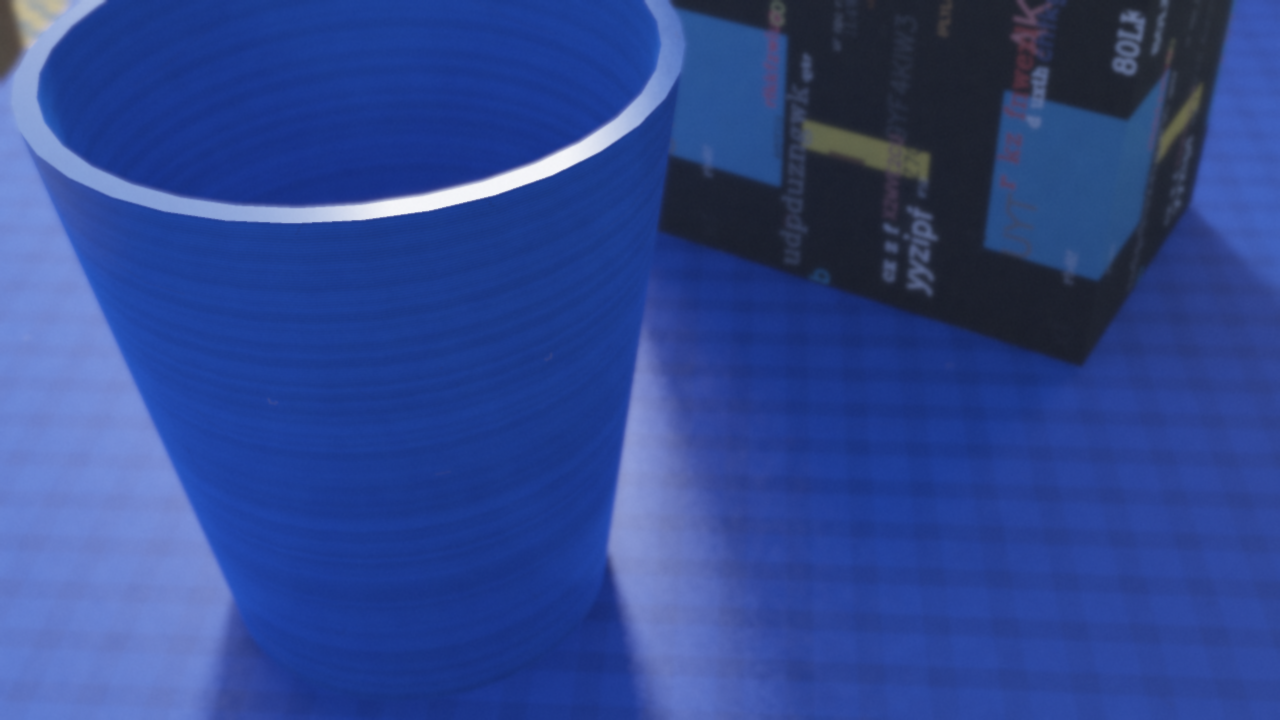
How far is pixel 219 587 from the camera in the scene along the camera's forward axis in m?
0.251

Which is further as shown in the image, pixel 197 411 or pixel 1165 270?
pixel 1165 270

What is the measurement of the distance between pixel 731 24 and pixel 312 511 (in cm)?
13.4

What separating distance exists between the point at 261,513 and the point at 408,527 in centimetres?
1.9

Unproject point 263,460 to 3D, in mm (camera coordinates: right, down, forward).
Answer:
(-46, 12, 198)

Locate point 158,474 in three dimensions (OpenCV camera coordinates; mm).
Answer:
(-81, 19, 272)

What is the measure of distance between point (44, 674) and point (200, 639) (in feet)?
0.074

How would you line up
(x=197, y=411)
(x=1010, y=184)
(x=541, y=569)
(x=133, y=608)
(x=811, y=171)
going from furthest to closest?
1. (x=811, y=171)
2. (x=1010, y=184)
3. (x=133, y=608)
4. (x=541, y=569)
5. (x=197, y=411)

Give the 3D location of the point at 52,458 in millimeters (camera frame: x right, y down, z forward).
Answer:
(-101, 17, 276)

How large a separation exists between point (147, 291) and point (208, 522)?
0.047 metres

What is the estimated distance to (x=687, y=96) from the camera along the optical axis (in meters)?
0.307

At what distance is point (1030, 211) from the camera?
27.9cm

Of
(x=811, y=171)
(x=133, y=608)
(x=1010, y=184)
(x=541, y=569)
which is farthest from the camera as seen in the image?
(x=811, y=171)

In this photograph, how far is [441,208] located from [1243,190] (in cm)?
22.6

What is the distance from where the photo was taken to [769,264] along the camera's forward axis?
0.318 m

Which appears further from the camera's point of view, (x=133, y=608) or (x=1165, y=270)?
(x=1165, y=270)

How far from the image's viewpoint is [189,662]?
238 millimetres

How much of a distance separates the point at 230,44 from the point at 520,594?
0.089 m

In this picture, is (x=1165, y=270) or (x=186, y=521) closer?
(x=186, y=521)

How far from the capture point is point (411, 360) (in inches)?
7.27

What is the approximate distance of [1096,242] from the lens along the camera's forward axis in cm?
27.6

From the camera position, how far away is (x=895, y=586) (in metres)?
0.249

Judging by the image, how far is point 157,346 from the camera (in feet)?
0.627
